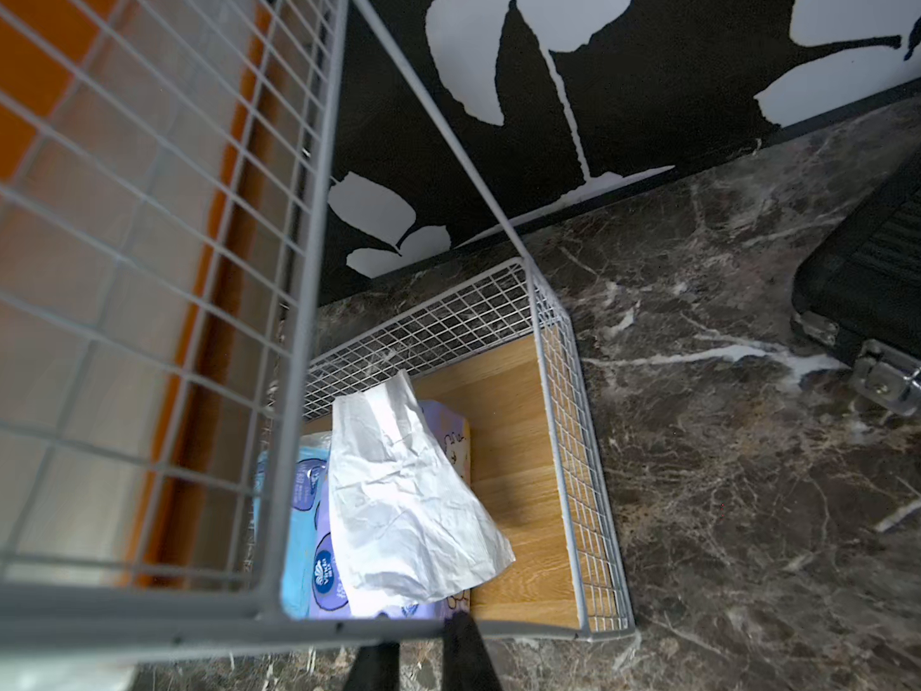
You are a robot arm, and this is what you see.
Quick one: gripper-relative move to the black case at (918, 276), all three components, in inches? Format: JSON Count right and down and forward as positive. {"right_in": 7.8, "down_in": -1.9, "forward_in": 4.3}
